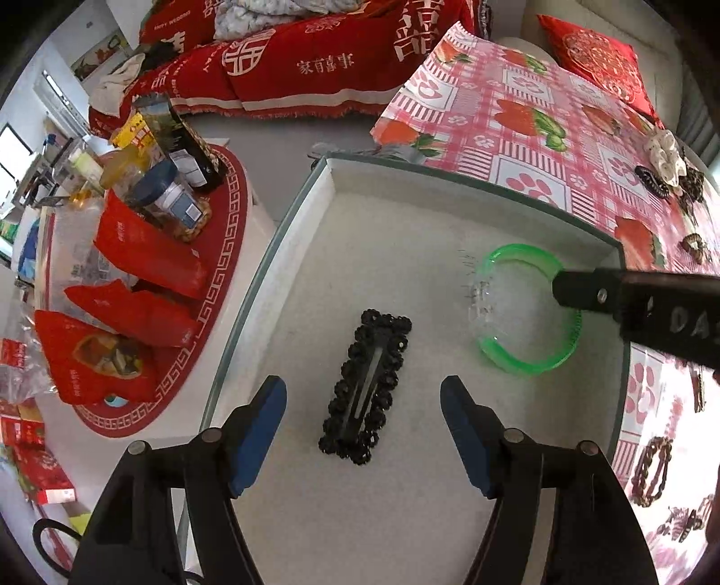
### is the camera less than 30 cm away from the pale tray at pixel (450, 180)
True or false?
True.

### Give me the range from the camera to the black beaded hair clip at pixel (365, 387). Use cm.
13 cm.

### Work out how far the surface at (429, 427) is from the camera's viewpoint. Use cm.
13 cm.

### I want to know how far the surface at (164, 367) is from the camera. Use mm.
372 mm.

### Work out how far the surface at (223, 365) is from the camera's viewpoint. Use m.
0.12 m.

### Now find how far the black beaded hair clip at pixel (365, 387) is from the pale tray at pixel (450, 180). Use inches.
5 in.

